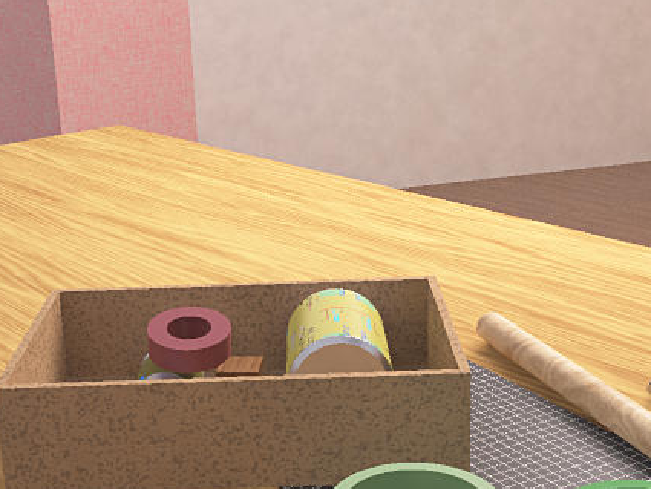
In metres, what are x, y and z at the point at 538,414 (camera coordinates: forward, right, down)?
(0.871, 0.153, 0.122)

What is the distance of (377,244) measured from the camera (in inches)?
51.46

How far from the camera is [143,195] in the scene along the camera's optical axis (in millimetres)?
1558

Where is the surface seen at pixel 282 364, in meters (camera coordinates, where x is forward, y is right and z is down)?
(0.957, -0.034, 0.095)

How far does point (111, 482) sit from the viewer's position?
76.9 centimetres

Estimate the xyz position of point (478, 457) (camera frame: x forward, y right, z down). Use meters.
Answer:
(0.807, 0.102, 0.142)

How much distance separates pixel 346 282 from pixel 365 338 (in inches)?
4.68

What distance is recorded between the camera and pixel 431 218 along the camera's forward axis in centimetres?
140.3

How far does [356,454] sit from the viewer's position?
768mm

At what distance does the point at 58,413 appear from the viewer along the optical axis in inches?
29.72

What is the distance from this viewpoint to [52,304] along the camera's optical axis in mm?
910

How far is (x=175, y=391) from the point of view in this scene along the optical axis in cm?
75.3

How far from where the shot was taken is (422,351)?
95.7 cm
